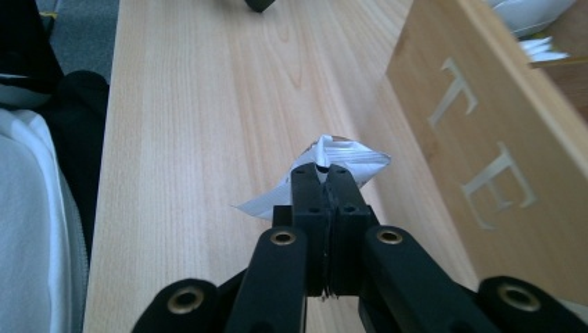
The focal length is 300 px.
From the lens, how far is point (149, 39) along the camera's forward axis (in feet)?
0.743

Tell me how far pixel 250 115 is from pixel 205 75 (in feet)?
0.159

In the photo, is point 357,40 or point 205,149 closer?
point 205,149

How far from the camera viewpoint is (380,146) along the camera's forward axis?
0.185m

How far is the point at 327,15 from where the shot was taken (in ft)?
0.817

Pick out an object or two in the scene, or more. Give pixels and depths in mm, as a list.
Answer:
- sachet (351, 157): 122 mm

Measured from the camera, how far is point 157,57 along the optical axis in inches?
8.55

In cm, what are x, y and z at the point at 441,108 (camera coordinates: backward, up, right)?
(-16.0, 3.1, 7.9)

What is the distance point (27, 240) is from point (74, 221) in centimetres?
3.1

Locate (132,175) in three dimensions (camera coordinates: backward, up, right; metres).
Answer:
(-0.170, -0.005, -0.091)

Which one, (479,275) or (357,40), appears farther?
(357,40)

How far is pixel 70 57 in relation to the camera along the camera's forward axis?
111.2 centimetres

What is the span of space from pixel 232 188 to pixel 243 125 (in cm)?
4.3

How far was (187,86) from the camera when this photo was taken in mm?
204

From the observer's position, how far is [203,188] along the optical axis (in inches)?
6.60

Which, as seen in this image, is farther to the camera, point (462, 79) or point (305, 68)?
point (305, 68)

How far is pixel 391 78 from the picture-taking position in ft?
0.689
